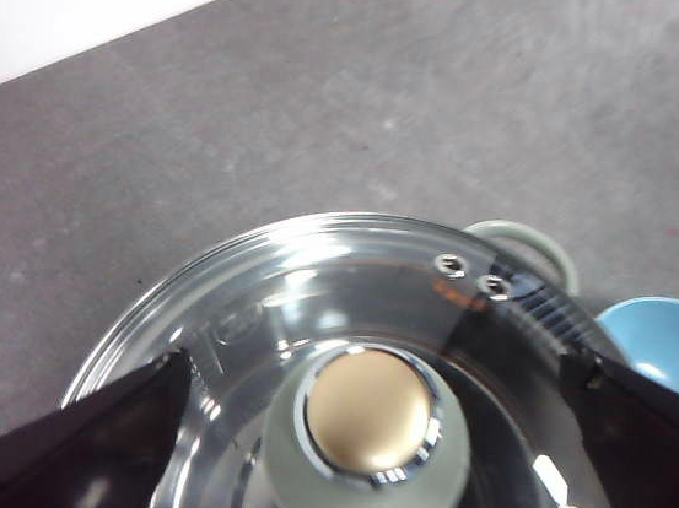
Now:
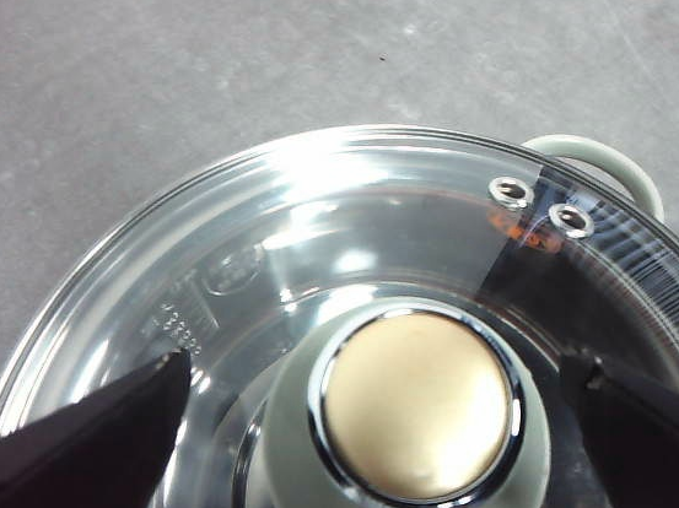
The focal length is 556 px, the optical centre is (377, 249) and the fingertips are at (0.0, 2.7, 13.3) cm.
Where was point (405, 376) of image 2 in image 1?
[361, 392]
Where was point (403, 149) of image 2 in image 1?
[372, 230]
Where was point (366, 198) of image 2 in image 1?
[344, 267]
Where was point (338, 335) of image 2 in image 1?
[316, 365]
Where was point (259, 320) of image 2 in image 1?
[258, 365]
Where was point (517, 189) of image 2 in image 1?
[457, 263]
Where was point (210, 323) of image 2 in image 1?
[217, 368]
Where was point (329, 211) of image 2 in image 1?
[315, 278]
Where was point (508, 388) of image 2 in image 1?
[431, 401]
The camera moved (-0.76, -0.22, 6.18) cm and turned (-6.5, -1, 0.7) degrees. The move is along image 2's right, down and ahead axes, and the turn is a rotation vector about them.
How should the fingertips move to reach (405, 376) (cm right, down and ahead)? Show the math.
Match in image 1: (361, 392)
Lens distortion: small
With the camera's turn undone = (361, 392) rotated by (6.5, 1, -0.7) degrees = (372, 326)
Parallax in y = 326 - 376 = -50 px
Pixels from centre = 326 - 249 = 77 px
Depth = (focal length · move down - pixels from centre · move ahead) / parallax = (556 · (-0.22) - 77 · 6.18) / (-50) = (-122.32 - 475.86) / (-50) = -598.18 / (-50) = 12.0 cm
Right of the camera = (x - centre x) · depth / focal length = (405 - 377) · 12.0 / 556 = 0.6 cm
Down from the camera = (y - centre y) · depth / focal length = (376 - 249) · 12.0 / 556 = 2.7 cm
From the fingertips = (right, down, depth) - fingertips = (0.6, 2.7, 12.0) - (0.0, 2.7, 13.3) = (0.6, 0.0, -1.3) cm
Between the fingers? yes
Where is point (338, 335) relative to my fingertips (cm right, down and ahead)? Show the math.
Match in image 1: (316, 365)
Lens distortion: small
With the camera's turn undone = (316, 365) rotated by (6.5, 1, -0.7) degrees = (328, 301)
Parallax in y = 301 - 335 = -34 px
Pixels from centre = 301 - 249 = 52 px
Depth = (focal length · move down - pixels from centre · move ahead) / parallax = (556 · (-0.22) - 52 · 6.18) / (-34) = (-122.32 - 321.36) / (-34) = -443.68 / (-34) = 13.0 cm
Right of the camera = (x - centre x) · depth / focal length = (338 - 377) · 13.0 / 556 = -0.9 cm
Down from the camera = (y - centre y) · depth / focal length = (335 - 249) · 13.0 / 556 = 2.0 cm
From the fingertips = (right, down, depth) - fingertips = (-0.9, 2.0, 13.0) - (0.0, 2.7, 13.3) = (-0.9, -0.7, -0.3) cm
Between the fingers? yes
